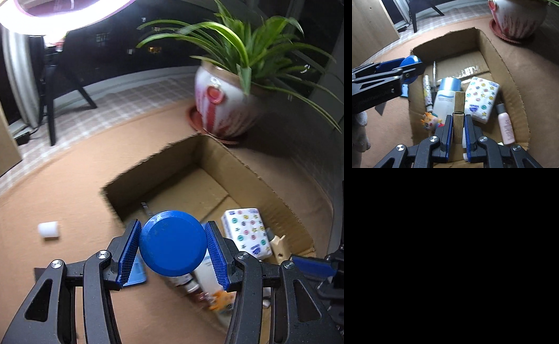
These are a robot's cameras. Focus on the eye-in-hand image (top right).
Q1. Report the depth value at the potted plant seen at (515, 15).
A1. 17.2 centimetres

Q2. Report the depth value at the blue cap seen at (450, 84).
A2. 20.6 centimetres

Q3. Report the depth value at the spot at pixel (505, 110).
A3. 16.9 centimetres

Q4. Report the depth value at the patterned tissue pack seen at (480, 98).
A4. 17.5 centimetres

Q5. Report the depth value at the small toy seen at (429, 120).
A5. 15.7 centimetres

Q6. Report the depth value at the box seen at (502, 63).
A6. 17.1 centimetres

